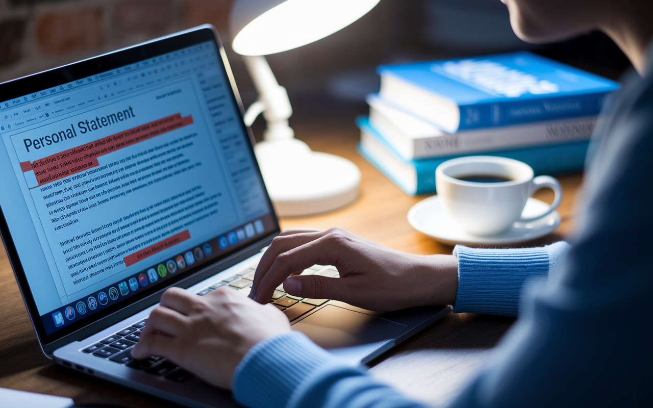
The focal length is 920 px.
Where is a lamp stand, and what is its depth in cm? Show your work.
Position in the image: (294, 156)
Edges: (243, 57), (326, 211)
Apparent size = sqrt((326 - 243)^2 + (211 - 57)^2) = 175 px
Actual size ≈ 19.0 cm
Distance from the camera = focal length * actual size / apparent size = 920 * 19.0 / 175 = 99.9 cm
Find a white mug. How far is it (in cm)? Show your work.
Position in the image: (490, 195)
Edges: (436, 190), (561, 195)
Apparent size = sqrt((561 - 436)^2 + (195 - 190)^2) = 125 px
Actual size ≈ 11.9 cm
Distance from the camera = focal length * actual size / apparent size = 920 * 11.9 / 125 = 87.6 cm
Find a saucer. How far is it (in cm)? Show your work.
Position in the image: (454, 234)
Edges: (408, 221), (557, 226)
Apparent size = sqrt((557 - 408)^2 + (226 - 221)^2) = 149 px
Actual size ≈ 14.8 cm
Distance from the camera = focal length * actual size / apparent size = 920 * 14.8 / 149 = 91.4 cm
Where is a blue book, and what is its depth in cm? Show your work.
Position in the image: (493, 90)
Edges: (381, 90), (616, 88)
Apparent size = sqrt((616 - 381)^2 + (90 - 88)^2) = 235 px
Actual size ≈ 26.7 cm
Distance from the camera = focal length * actual size / apparent size = 920 * 26.7 / 235 = 104.5 cm
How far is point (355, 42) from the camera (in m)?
1.38
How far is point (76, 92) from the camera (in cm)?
75.7
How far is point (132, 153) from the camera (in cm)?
77.9
